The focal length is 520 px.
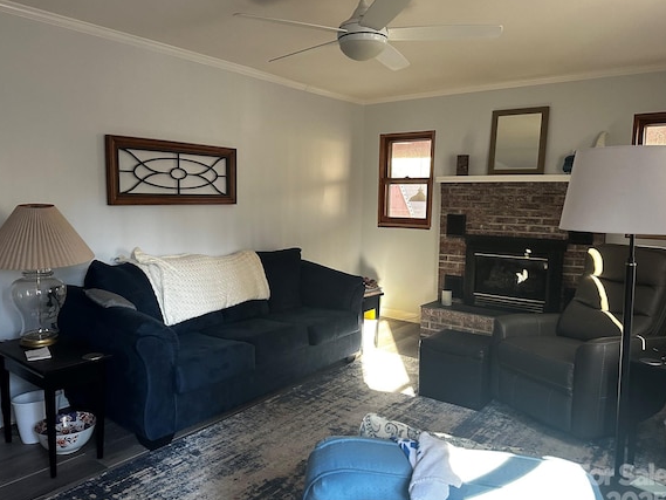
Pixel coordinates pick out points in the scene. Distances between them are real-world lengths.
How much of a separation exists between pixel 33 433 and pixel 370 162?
4.35 metres

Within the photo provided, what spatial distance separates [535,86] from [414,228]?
6.06 ft

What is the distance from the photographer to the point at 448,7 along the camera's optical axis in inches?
119

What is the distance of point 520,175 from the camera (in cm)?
490

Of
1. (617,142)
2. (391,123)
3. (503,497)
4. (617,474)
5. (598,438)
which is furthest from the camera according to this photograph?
(391,123)

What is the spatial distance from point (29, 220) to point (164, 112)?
1.51 metres

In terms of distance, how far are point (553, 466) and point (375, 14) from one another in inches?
80.4

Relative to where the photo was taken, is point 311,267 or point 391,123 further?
point 391,123

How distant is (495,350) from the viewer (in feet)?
11.4

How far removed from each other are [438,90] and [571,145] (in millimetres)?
1431

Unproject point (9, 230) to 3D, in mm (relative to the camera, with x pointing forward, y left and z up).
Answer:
(2689, 1706, 105)

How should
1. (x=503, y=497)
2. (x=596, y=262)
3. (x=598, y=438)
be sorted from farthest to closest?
1. (x=596, y=262)
2. (x=598, y=438)
3. (x=503, y=497)

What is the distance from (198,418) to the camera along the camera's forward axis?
3064mm

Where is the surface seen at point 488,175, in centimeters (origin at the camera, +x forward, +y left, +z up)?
(515, -154, 74)

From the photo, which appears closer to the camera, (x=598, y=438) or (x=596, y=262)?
(x=598, y=438)

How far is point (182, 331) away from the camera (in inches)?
141

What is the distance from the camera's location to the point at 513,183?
494 centimetres

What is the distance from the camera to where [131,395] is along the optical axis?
110 inches

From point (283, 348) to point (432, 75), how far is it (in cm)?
280

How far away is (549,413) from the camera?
3130 mm

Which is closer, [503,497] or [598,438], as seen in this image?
[503,497]

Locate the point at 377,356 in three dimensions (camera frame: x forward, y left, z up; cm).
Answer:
(458, -39, -94)

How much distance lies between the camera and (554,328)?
3.69 metres
